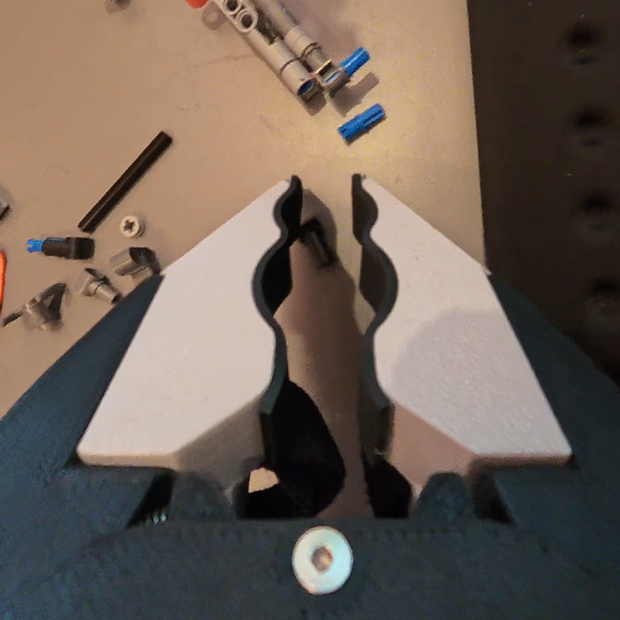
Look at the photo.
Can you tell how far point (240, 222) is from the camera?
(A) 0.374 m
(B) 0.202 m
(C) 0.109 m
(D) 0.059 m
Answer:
(C) 0.109 m
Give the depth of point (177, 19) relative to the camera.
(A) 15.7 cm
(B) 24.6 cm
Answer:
(A) 15.7 cm
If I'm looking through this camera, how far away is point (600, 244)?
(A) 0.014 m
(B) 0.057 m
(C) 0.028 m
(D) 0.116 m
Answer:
(D) 0.116 m
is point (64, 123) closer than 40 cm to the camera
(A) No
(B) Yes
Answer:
(B) Yes
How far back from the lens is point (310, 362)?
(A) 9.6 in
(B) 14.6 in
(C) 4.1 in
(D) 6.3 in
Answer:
(D) 6.3 in
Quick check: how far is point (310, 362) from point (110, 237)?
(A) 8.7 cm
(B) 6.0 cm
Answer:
(A) 8.7 cm
